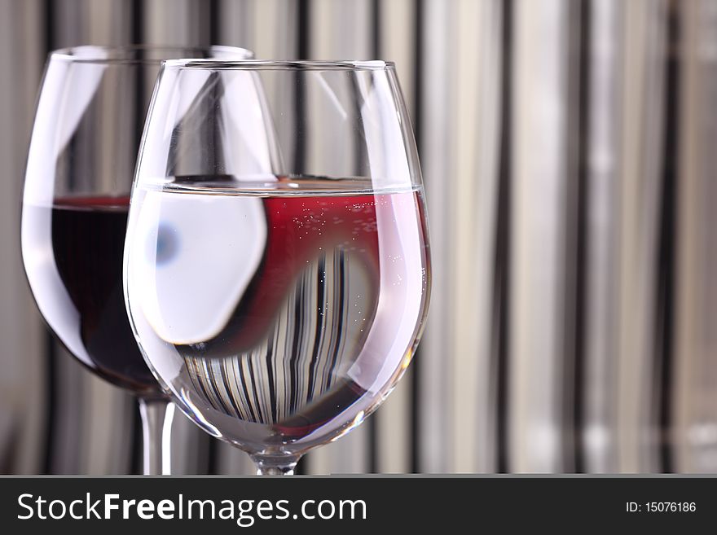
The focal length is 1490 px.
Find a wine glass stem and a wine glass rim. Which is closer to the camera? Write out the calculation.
Wine glass stem: pixel (156, 436), depth: about 50.3 cm
Wine glass rim: pixel (279, 64), depth: about 40.5 cm
Comparison: 40.5 < 50.3
Closer: wine glass rim
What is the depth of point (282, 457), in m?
0.416
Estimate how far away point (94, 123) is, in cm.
49.3
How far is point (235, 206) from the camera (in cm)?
40.8
